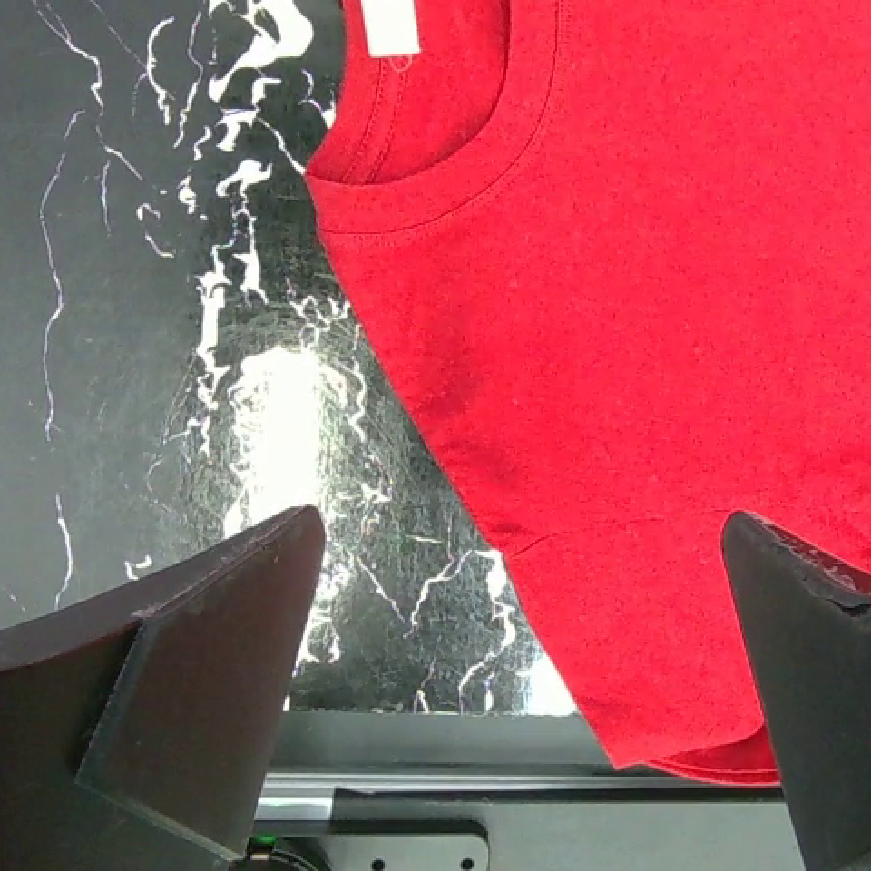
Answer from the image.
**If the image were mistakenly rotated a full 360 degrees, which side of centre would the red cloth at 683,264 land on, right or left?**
right

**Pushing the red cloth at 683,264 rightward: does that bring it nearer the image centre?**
no

